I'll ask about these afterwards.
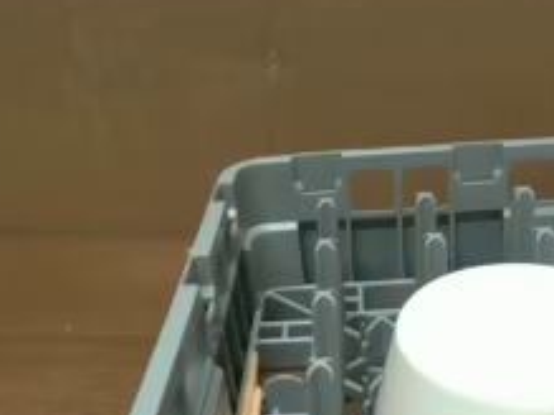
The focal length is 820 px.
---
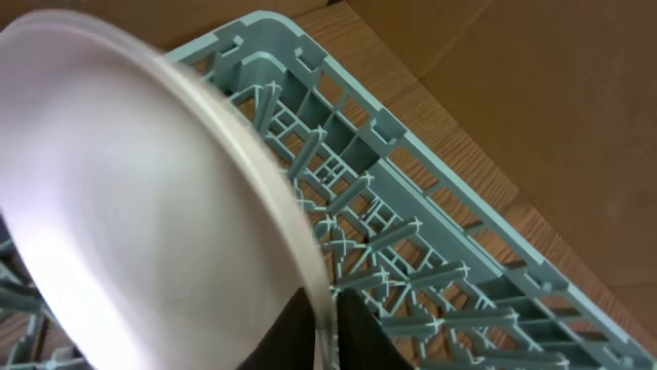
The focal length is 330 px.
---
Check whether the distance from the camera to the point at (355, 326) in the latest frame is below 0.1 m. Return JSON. {"result": true}
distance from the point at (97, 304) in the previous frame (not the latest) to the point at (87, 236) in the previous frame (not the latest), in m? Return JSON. {"result_m": 0.126}
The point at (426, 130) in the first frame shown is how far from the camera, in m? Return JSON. {"result_m": 0.598}
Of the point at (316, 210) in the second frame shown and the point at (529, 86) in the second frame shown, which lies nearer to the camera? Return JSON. {"result": "point at (316, 210) in the second frame shown"}
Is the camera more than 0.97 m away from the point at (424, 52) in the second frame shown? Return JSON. {"result": false}
